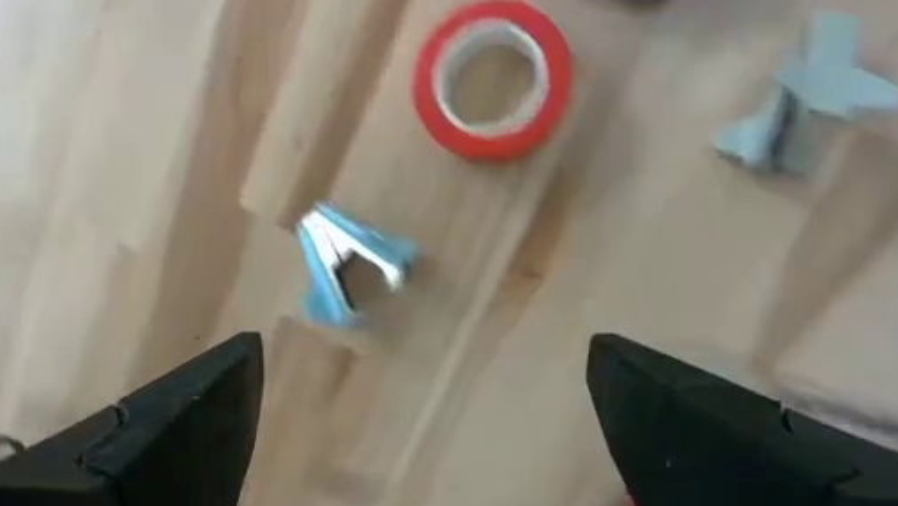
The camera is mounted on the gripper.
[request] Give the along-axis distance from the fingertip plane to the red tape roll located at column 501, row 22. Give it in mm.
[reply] Roughly 148 mm
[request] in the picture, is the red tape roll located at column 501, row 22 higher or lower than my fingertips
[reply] Higher
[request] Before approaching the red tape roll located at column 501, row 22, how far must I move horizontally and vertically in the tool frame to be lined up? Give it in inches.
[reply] Right 1.6 in / up 2.7 in
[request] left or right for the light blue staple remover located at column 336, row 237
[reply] Left
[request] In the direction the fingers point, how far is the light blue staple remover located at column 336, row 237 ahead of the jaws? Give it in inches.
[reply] Roughly 6.1 in
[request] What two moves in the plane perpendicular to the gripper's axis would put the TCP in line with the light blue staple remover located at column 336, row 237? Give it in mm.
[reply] Left 28 mm / down 21 mm
